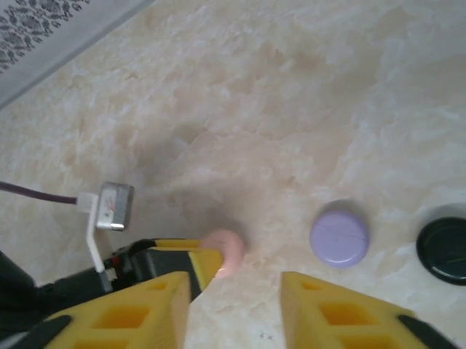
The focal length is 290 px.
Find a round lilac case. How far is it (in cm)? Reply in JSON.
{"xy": [339, 236], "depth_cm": 24.1}
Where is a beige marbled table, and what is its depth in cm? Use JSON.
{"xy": [290, 109], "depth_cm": 30.6}
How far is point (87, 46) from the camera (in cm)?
53.5
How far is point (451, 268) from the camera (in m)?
0.202
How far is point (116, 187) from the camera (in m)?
0.252
